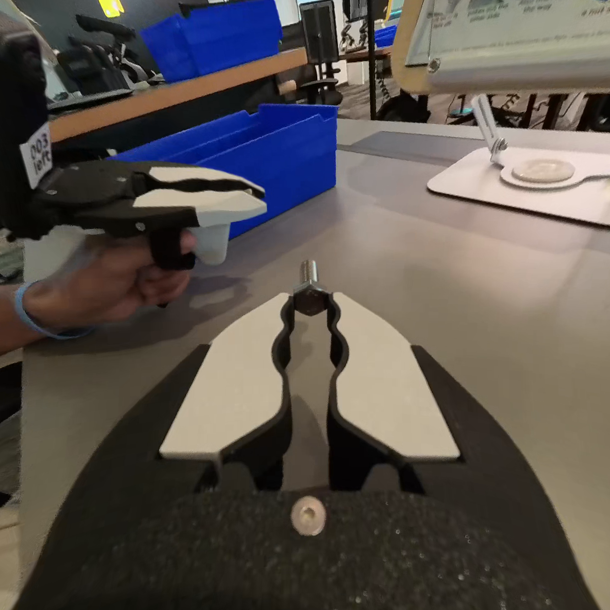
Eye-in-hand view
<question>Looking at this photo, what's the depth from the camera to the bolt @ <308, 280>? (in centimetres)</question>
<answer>That's 13.8 centimetres.</answer>
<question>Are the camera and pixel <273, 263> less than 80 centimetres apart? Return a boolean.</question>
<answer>true</answer>
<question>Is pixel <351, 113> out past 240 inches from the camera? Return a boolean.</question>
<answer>false</answer>
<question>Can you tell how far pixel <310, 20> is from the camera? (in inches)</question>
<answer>Close to 80.4 inches.</answer>
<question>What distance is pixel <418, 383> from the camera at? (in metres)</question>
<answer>It's about 0.079 metres away.</answer>
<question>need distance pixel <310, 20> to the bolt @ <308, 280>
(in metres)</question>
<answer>roughly 2.706 metres</answer>
